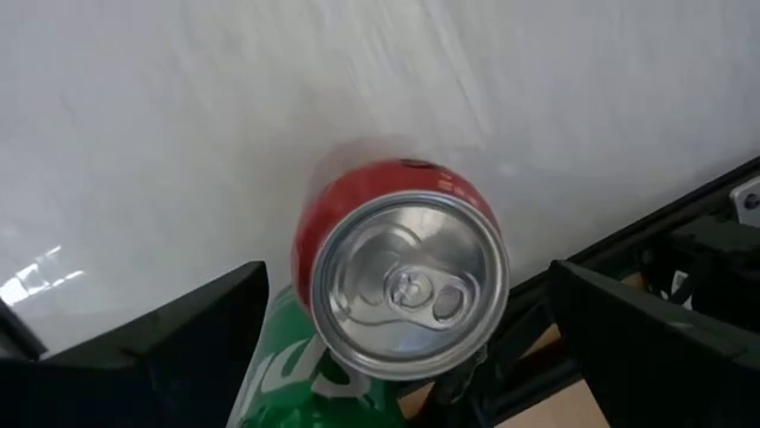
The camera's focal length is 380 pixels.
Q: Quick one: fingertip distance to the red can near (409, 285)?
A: 0.9 cm
